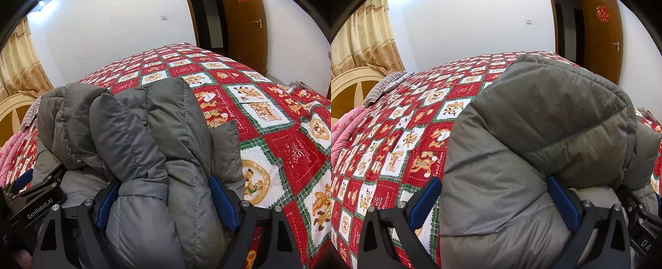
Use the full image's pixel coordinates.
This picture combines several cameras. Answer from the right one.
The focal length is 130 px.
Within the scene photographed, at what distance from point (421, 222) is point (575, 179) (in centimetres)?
12.1

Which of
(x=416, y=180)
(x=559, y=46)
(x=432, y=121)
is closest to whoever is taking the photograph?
(x=416, y=180)

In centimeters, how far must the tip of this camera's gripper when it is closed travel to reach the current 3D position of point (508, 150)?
4.1

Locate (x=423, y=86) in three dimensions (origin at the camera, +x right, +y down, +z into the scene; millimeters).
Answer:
(-345, -274, 528)

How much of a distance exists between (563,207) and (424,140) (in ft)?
0.793

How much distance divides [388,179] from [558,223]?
0.256 metres

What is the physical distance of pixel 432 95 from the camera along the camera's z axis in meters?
0.370

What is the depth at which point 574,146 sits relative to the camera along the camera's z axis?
7.9 centimetres

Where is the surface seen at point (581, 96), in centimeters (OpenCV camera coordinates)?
(6.1, -3.1, 6.8)

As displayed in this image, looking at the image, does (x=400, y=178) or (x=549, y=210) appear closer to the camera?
(x=549, y=210)

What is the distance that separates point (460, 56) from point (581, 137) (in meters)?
2.198

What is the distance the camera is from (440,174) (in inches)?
6.51

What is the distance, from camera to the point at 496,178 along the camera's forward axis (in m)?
0.089

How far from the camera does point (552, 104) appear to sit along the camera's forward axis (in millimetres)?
79

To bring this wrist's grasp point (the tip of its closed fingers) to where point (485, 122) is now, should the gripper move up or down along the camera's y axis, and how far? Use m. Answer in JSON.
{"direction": "up", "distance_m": 0.050}

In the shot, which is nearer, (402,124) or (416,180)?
(416,180)

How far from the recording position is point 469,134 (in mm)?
105

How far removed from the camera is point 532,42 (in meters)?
1.481

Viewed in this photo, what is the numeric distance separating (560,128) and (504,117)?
0.044 meters

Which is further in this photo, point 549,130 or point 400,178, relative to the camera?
point 400,178

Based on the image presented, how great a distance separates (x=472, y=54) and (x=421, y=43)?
956 mm

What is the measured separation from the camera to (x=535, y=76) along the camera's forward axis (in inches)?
3.25

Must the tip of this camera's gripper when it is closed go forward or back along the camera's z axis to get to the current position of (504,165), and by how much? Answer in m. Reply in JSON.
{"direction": "back", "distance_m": 0.037}

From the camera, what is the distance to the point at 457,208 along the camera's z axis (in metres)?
0.083

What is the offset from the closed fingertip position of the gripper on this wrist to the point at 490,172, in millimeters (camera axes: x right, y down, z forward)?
(-1, -12, -39)

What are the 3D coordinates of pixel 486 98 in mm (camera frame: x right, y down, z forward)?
(-5, -36, 103)

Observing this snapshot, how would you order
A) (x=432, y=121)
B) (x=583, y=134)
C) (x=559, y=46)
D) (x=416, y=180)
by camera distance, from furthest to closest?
(x=559, y=46), (x=432, y=121), (x=416, y=180), (x=583, y=134)
